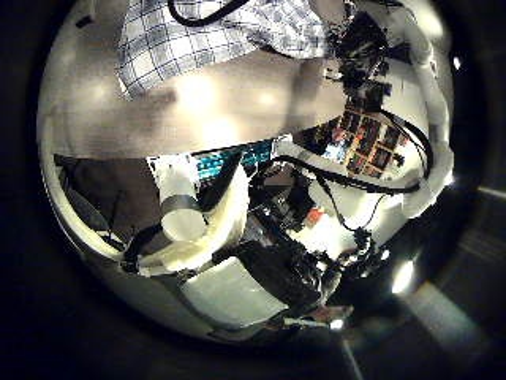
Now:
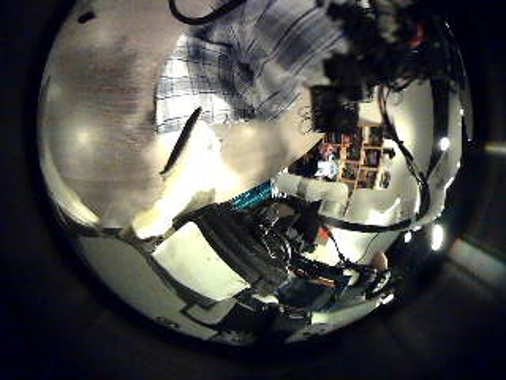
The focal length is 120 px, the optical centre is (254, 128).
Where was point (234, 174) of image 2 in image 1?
[230, 122]
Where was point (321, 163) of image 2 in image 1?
[330, 147]
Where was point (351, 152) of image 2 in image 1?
[363, 146]
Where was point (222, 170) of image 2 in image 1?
[217, 113]
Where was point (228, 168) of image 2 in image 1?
[225, 113]
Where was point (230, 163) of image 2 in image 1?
[227, 108]
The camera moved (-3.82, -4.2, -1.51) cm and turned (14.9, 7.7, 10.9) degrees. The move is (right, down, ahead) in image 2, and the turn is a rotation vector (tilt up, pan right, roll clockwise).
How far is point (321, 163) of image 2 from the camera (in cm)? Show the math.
Match in image 1: (330, 147)
Lens distortion: too large to triangulate
Depth ≈ 147.9 cm
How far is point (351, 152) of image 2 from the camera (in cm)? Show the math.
Match in image 1: (363, 146)
Lens distortion: too large to triangulate
Depth ≈ 193.2 cm
